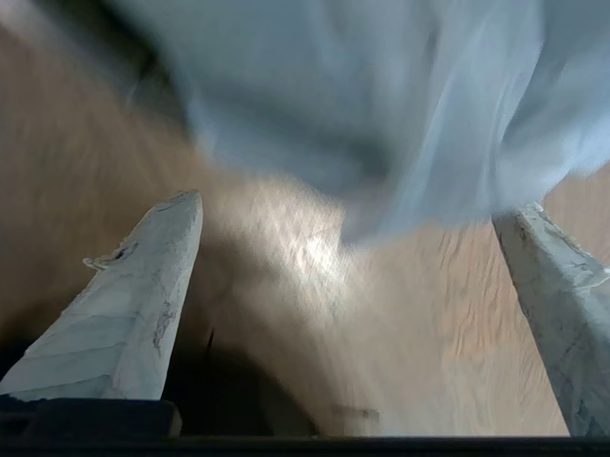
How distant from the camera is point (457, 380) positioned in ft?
2.058

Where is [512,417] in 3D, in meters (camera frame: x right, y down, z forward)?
(0.368, 0.337, 0.708)

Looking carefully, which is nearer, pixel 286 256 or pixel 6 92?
pixel 6 92

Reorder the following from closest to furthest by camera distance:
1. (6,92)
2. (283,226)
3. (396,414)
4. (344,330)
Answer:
(6,92)
(283,226)
(344,330)
(396,414)

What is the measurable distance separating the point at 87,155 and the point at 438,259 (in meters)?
0.392

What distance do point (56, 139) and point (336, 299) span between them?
1.094ft

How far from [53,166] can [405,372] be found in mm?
509

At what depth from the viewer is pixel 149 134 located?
14.13 inches

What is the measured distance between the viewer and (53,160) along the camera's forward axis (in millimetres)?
355

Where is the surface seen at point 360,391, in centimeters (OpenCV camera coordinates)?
(8.2, 24.2, 60.0)

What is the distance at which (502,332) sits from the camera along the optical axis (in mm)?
587

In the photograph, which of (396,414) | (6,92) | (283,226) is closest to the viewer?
(6,92)

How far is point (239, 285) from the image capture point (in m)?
0.464

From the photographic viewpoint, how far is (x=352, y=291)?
49.9cm

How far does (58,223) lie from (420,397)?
21.57 inches

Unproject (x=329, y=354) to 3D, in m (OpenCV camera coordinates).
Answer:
(0.033, 0.169, 0.548)

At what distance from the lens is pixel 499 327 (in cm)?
57.9

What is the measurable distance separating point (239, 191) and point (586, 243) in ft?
1.487

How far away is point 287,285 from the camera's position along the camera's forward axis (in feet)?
1.569

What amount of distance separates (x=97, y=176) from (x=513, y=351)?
60.8 cm

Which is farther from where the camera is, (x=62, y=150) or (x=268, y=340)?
(x=268, y=340)

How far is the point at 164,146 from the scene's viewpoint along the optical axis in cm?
36.7

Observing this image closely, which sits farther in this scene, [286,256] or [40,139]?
[286,256]
